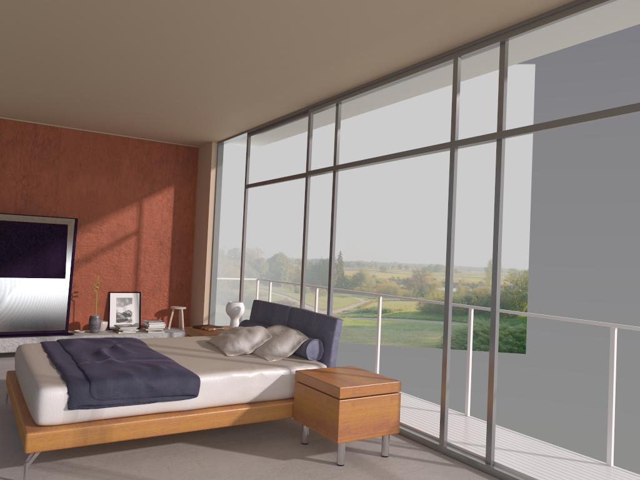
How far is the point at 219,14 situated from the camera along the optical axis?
12.9ft

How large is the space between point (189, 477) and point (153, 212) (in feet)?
18.3

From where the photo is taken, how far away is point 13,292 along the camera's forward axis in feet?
23.4

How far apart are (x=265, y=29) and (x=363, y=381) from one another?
273 centimetres

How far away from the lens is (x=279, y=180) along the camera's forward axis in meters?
6.84

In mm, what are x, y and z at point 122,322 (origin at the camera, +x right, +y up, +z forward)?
(-2926, -1216, 8198)

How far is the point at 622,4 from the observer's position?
3532 mm

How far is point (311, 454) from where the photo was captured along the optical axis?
4.14 m

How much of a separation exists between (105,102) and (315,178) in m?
19.1

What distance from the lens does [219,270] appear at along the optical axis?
25788 millimetres

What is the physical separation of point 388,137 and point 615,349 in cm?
2178

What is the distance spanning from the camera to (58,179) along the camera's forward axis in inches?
308

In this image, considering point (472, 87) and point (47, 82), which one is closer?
point (47, 82)

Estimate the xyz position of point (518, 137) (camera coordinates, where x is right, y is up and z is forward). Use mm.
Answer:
(8716, 4516, 24345)

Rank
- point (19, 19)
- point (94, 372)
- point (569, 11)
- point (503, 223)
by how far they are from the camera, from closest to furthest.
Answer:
point (569, 11)
point (94, 372)
point (19, 19)
point (503, 223)

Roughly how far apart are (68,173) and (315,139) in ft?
59.9

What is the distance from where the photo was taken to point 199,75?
5.33 m

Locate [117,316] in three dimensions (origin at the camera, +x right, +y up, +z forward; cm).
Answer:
(-298, -113, 818)

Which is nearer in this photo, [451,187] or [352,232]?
[451,187]

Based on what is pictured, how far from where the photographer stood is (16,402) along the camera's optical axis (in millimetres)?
4088

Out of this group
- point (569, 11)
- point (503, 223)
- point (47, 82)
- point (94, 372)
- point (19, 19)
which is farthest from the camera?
point (503, 223)

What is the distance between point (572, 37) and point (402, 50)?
125 centimetres

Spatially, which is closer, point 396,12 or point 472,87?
point 396,12
